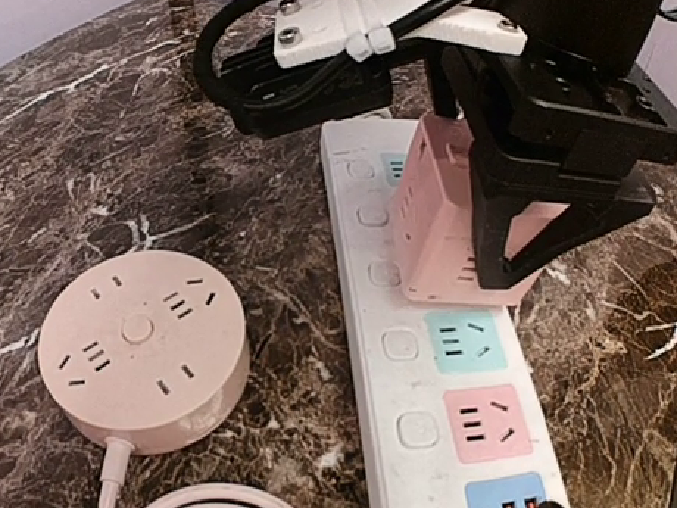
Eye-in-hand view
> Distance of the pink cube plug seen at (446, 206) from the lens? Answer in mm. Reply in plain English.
The pink cube plug seen at (446, 206) appears at a camera distance of 179 millimeters.
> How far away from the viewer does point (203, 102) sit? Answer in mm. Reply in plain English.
Point (203, 102) is at a depth of 409 millimeters.
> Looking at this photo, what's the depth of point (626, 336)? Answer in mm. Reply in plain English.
Point (626, 336) is at a depth of 269 millimeters.
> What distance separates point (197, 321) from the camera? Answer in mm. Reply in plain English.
The camera sees point (197, 321) at a depth of 221 millimeters.
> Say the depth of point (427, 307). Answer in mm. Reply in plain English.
From the viewpoint of this photo, point (427, 307) is 237 millimeters away.
